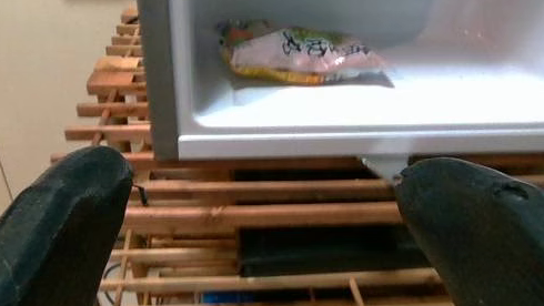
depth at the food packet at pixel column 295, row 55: 432mm
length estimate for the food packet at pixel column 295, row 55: 164mm
